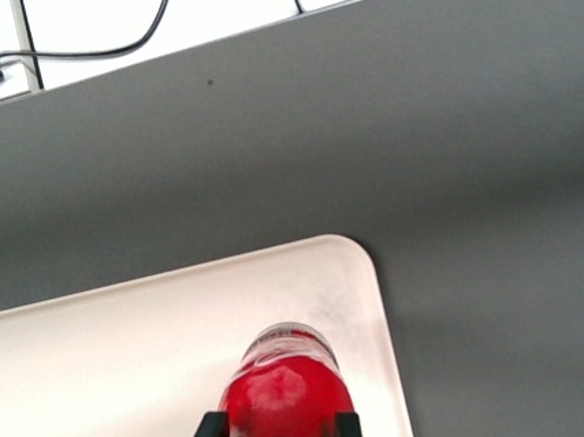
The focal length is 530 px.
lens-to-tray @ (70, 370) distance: 0.417m
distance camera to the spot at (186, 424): 0.402m
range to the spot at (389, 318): 0.400m
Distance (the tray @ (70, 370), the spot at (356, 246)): 0.249m
